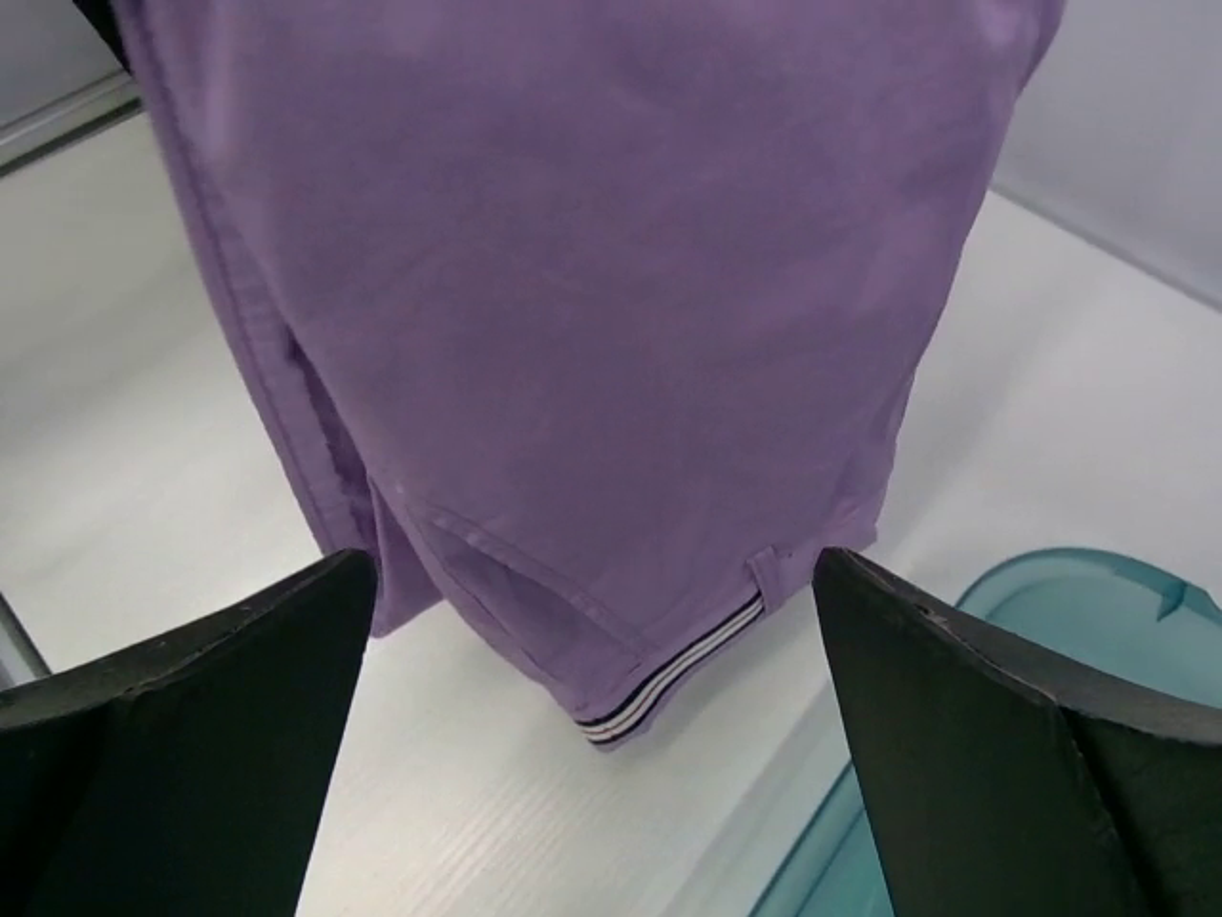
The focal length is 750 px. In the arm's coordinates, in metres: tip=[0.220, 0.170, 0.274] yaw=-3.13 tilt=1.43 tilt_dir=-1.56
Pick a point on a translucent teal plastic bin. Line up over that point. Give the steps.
Translucent teal plastic bin: at (1104, 610)
Where the gripper would land: (598, 782)
Gap right in the image ≈ 0.239 m
Gap up in the image ≈ 0.064 m
Image right, in the arm's axes = (cos(yaw), sin(yaw)) = (cos(-3.13), sin(-3.13)) = (-1.000, -0.012)
Image up, in the arm's axes = (-sin(yaw), cos(yaw)) = (0.012, -1.000)
Move = gap right × image right + gap up × image up = 0.239 × (-1.000, -0.012) + 0.064 × (0.012, -1.000) = (-0.238, -0.067) m
New position = tip + move = (0.220, 0.170) + (-0.238, -0.067) = (-0.018, 0.103) m
Length of the move = √((-0.238)² + (-0.067)²) = 0.247 m
Already lined up (within 0.02 m)? 0.247 ≥ 0.02, so no
